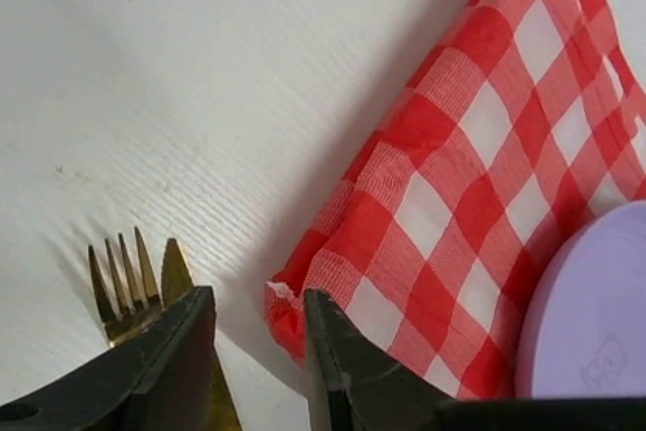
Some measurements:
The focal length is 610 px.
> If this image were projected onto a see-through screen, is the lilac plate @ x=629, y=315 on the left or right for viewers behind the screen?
left
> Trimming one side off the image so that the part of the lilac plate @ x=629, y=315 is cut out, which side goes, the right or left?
right
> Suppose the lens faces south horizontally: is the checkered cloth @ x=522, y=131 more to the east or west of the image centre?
west
